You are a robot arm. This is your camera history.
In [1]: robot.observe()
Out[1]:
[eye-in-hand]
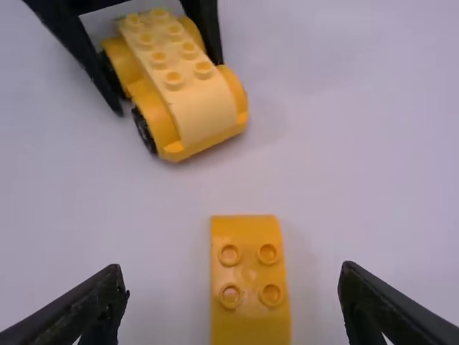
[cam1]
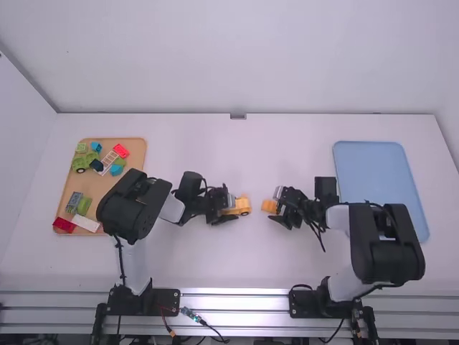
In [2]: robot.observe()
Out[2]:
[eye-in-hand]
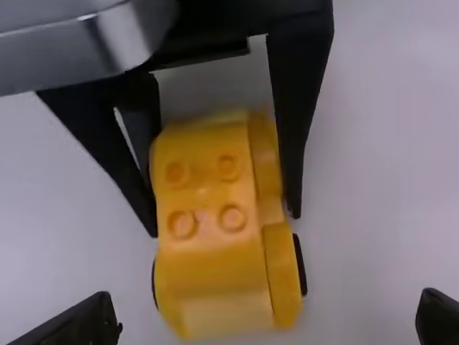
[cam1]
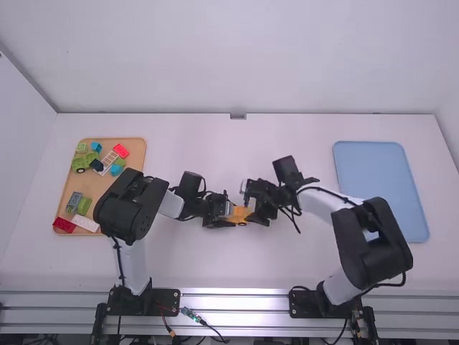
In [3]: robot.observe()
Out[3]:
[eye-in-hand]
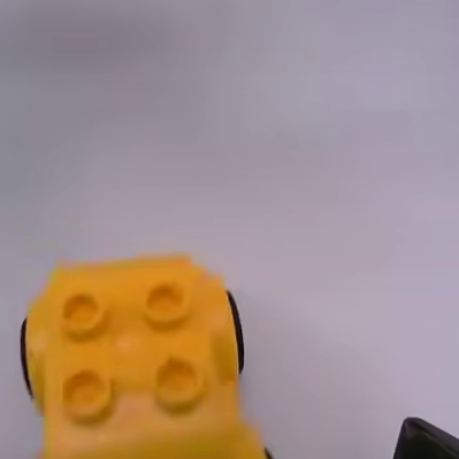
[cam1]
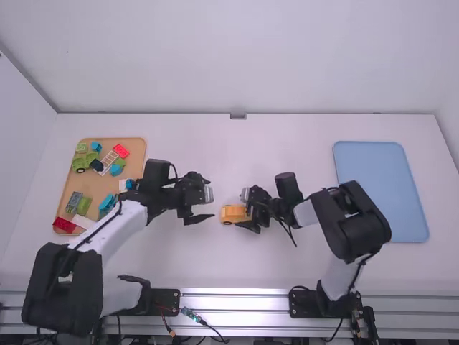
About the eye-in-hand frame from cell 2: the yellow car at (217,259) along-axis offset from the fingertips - 1.8 centimeters
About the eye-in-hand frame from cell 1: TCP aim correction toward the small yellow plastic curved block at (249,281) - right 0.7 centimeters, down 1.3 centimeters
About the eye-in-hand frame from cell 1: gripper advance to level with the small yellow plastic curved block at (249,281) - 1.1 centimeters
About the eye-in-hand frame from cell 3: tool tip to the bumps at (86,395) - 2.5 centimeters
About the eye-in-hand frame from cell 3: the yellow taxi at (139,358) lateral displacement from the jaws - left 0.7 centimeters
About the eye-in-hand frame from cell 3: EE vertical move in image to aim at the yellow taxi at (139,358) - up
